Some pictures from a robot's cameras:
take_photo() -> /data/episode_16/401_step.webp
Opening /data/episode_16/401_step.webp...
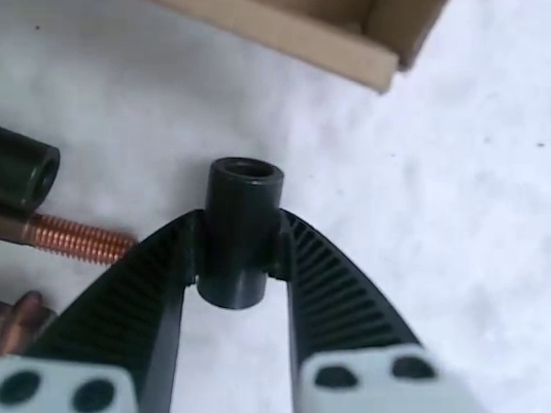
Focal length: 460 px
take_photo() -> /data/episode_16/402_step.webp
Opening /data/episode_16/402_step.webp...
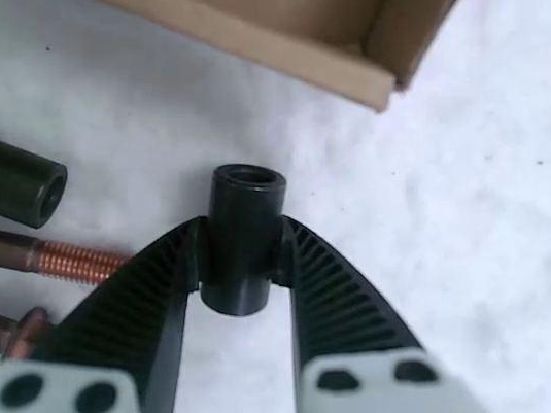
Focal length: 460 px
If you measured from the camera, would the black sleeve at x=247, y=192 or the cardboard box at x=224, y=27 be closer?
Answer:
The cardboard box is closer to the camera.
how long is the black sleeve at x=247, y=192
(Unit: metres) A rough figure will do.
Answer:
I'd put the black sleeve at x=247, y=192 at 0.04 m.
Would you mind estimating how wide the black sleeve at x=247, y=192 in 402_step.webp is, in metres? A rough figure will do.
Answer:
That'd be about 0.02 m.
